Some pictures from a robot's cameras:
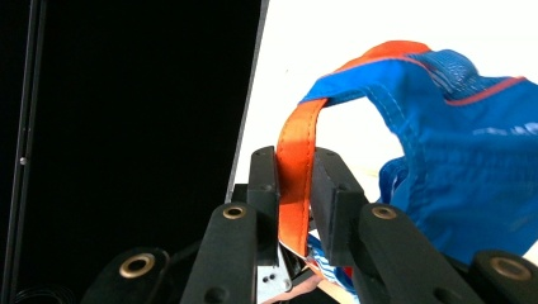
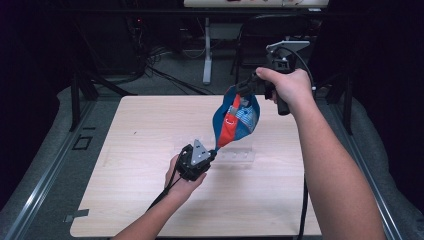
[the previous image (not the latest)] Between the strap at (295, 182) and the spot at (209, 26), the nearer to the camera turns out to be the strap at (295, 182).
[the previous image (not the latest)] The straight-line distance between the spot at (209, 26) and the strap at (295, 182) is 1264 mm.
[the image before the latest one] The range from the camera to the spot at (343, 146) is 467 mm.
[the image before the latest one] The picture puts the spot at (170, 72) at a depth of 1136 mm.
